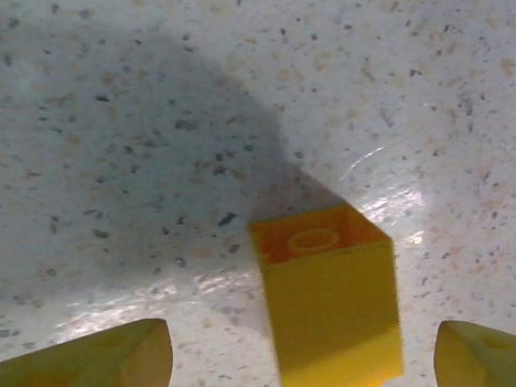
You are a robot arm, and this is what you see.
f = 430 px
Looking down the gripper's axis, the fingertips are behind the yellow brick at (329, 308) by 8 millimeters.
